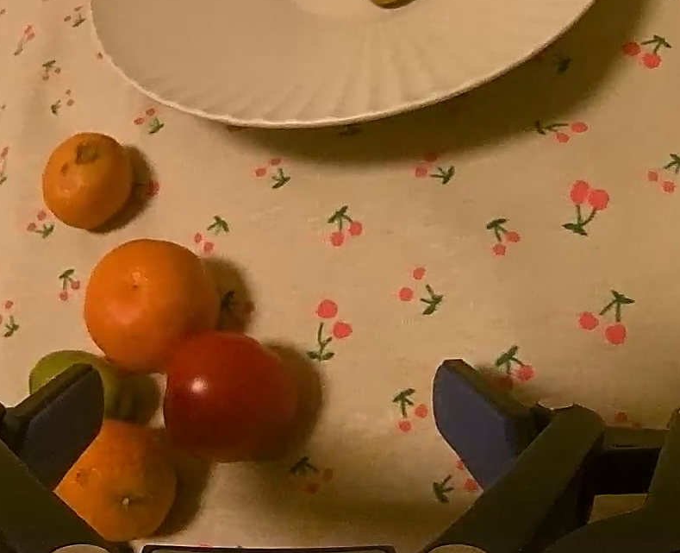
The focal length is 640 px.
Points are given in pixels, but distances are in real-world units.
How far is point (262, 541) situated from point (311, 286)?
3.06 inches

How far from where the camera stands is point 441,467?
0.168m

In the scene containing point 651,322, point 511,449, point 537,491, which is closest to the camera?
point 537,491

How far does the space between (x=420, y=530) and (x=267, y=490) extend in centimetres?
4.5

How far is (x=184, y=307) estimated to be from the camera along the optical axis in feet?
0.593

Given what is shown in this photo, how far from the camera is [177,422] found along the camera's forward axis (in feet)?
0.550

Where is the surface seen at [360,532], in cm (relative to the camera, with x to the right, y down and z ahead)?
(0.7, 7.0, 16.6)

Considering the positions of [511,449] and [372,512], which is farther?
[372,512]

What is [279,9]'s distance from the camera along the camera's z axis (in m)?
0.239

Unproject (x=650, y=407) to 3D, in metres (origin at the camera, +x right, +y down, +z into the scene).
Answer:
(0.085, 0.037, 0.159)

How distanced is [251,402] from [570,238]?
10.2 centimetres

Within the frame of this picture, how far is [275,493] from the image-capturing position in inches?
6.98

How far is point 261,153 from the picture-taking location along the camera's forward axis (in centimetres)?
22.0

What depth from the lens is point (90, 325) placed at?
187 millimetres

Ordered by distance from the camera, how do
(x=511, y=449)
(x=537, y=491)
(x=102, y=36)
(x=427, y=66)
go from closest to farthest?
(x=537, y=491)
(x=511, y=449)
(x=427, y=66)
(x=102, y=36)

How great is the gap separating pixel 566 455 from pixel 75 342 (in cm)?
17.9

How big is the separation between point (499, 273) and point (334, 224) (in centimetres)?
5.4

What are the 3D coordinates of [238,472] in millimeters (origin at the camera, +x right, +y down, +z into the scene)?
(-29, 58, 182)

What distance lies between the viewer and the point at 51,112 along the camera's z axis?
0.848 feet

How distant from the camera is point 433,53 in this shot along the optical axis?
0.194 metres

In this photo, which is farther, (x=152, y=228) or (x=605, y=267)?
(x=152, y=228)

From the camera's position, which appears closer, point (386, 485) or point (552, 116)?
point (386, 485)

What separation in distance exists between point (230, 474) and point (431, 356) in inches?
2.67
